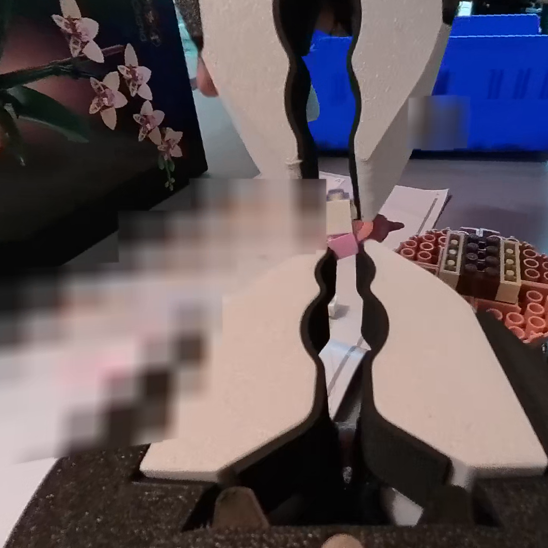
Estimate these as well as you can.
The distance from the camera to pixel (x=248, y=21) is 113 mm.
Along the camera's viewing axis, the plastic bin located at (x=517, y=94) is 342 mm out.
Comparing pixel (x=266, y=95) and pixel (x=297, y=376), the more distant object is pixel (x=266, y=95).
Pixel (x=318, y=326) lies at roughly 101 mm from the camera.
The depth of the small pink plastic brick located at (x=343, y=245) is 122 mm.
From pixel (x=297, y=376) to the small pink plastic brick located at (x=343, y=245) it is 53 mm.
